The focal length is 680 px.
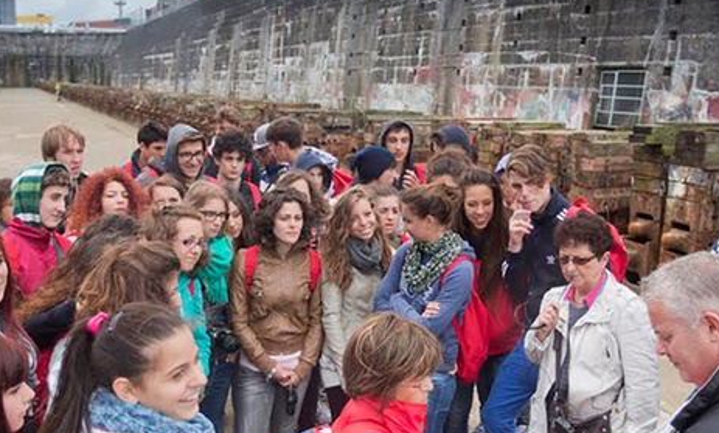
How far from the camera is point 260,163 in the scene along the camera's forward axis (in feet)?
20.4

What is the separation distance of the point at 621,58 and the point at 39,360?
12626 millimetres

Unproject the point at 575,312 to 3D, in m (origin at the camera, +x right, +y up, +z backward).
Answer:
(0.82, -0.37, -2.57)

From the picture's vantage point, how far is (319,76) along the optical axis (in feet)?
87.2

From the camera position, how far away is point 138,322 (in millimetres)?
1657

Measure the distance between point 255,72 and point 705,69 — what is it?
80.4ft

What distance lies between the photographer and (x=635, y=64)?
41.7 feet

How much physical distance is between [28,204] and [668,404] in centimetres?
423

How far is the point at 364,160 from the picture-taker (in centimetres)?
476

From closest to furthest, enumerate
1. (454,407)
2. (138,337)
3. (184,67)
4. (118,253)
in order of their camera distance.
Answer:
(138,337)
(118,253)
(454,407)
(184,67)

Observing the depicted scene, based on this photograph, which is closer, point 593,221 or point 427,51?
point 593,221

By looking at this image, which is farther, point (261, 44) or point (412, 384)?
point (261, 44)

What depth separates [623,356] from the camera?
2.44m

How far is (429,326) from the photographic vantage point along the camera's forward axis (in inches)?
117

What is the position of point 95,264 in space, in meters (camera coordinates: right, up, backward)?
(-1.02, -0.19, -2.65)

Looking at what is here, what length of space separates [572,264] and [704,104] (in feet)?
33.7

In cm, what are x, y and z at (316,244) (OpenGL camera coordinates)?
(-25, -17, -393)

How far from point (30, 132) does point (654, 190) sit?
64.6ft

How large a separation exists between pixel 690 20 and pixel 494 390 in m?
10.7

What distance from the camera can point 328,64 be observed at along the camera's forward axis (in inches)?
1013

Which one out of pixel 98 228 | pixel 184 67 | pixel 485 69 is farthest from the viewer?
pixel 184 67

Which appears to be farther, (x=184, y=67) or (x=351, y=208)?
(x=184, y=67)

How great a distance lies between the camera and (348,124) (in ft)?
28.4
